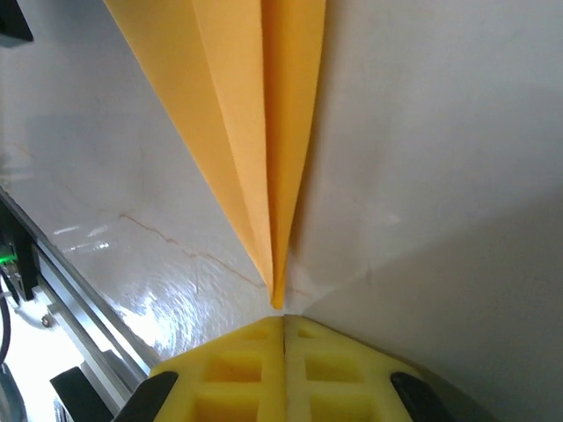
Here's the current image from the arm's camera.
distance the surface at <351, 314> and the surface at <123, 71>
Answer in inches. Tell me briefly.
Close to 4.1 in.

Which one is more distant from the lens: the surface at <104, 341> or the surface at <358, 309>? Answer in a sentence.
I'd go with the surface at <104, 341>.

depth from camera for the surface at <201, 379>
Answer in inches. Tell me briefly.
Depth: 2.5 in.

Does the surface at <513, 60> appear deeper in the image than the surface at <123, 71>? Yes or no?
No.

